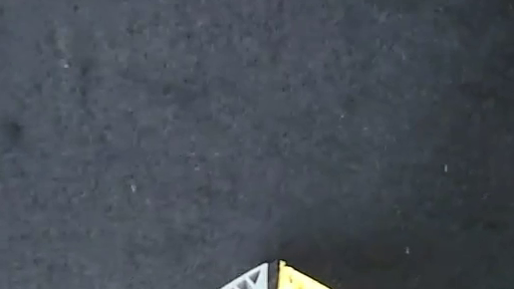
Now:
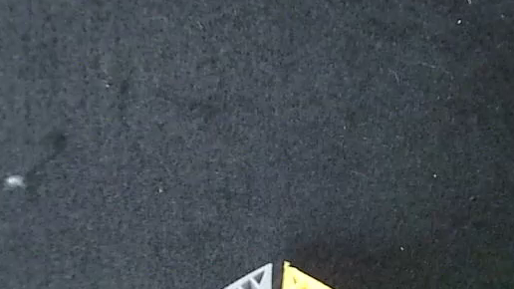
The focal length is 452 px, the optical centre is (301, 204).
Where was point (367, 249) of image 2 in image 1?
[367, 254]
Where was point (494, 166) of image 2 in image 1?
[512, 159]
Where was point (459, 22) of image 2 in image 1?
out of view
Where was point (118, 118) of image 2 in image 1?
[80, 104]
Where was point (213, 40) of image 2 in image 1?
[188, 10]
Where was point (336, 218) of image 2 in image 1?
[333, 220]
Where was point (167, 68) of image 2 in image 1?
[135, 44]
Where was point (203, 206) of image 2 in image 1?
[183, 207]
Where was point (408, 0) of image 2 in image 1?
out of view
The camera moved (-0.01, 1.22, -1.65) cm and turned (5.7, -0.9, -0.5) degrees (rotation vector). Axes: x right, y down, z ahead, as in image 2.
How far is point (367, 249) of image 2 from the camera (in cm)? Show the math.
Same point in image 1: (367, 254)
Lens distortion: small
Corrected for the turn = (367, 254) rotated by (-5.7, 0.9, 0.5) degrees = (375, 301)
Disparity in y = 301 - 249 = 52 px
Pixels from centre = 301 - 204 = 97 px
Depth = (focal length · move down - pixels from centre · move ahead) / disparity = (452 · 1.22 - 97 · (-1.65)) / 52 = (551.44 - (-160.05)) / 52 = 711.49 / 52 = 13.7 cm
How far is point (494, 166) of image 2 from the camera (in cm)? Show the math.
Same point in image 1: (512, 159)
Lens distortion: small
Corrected for the turn = (512, 159) rotated by (-5.7, 0.9, 0.5) degrees = (520, 206)
Disparity in y = 206 - 166 = 40 px
Pixels from centre = 206 - 204 = 2 px
Depth = (focal length · move down - pixels from centre · move ahead) / disparity = (452 · 1.22 - 2 · (-1.65)) / 40 = (551.44 - (-3.3)) / 40 = 554.74 / 40 = 13.9 cm
